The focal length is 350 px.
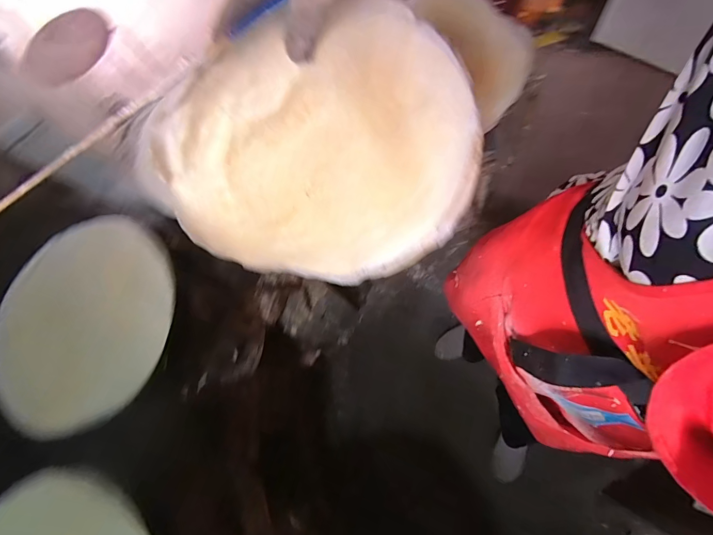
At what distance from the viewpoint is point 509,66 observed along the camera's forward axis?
2.377 ft

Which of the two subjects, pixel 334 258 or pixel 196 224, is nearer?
pixel 196 224

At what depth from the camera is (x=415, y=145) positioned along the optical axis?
43.2 cm

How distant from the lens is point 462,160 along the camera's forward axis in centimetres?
45.5

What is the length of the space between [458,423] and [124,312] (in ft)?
3.744

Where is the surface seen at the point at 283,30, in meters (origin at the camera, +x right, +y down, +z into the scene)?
(-0.066, -0.212, 0.304)

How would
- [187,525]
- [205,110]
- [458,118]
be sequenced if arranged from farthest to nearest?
[187,525], [458,118], [205,110]

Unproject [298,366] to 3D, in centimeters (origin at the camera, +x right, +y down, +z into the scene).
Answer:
(-23.3, 39.1, 141.6)

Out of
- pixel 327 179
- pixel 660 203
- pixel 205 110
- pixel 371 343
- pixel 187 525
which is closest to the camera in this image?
pixel 660 203

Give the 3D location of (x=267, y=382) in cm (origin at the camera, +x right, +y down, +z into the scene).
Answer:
(-32.8, 41.6, 129.6)

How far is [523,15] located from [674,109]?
222.0 cm

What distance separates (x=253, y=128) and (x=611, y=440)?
513mm

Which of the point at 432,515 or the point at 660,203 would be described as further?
the point at 432,515

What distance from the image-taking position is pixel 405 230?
532 millimetres

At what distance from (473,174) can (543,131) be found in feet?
4.711

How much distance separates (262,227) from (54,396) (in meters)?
0.503

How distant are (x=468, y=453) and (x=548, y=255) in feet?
3.631

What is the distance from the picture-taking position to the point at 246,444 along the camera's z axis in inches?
43.02

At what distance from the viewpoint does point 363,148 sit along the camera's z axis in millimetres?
429

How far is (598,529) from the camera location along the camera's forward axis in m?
1.132

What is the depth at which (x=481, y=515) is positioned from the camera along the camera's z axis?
45.82 inches

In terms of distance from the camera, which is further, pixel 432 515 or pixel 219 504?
pixel 432 515

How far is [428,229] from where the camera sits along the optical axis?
53.3 cm
